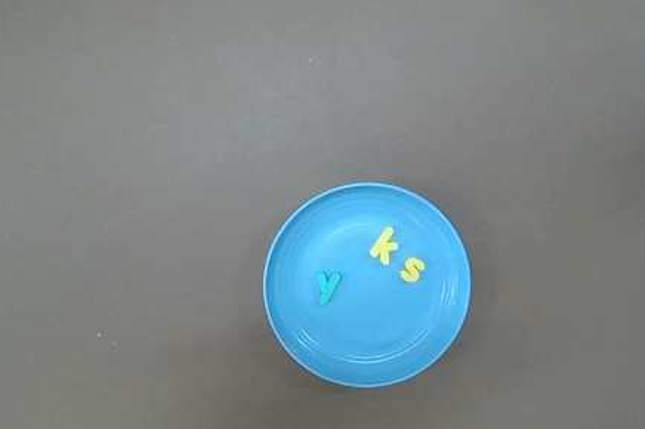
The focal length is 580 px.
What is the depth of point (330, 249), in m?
0.559
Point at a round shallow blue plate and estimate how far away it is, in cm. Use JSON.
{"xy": [366, 301], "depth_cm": 56.3}
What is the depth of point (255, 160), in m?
0.558
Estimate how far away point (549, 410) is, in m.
0.582
